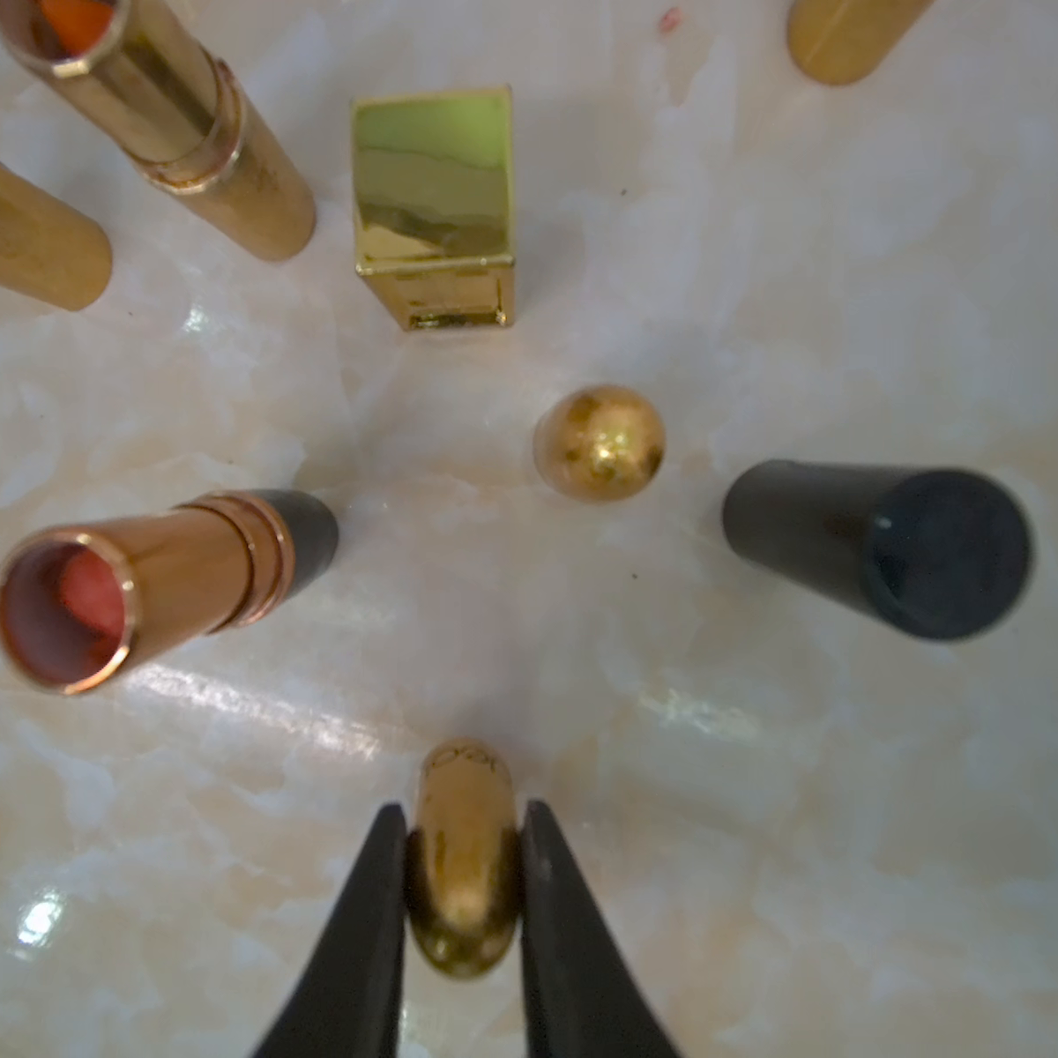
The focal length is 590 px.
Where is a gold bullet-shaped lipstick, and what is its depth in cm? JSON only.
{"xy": [115, 53], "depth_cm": 6.6}
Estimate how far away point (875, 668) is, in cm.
11.6
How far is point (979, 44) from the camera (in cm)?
10.9
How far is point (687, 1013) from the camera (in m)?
0.123
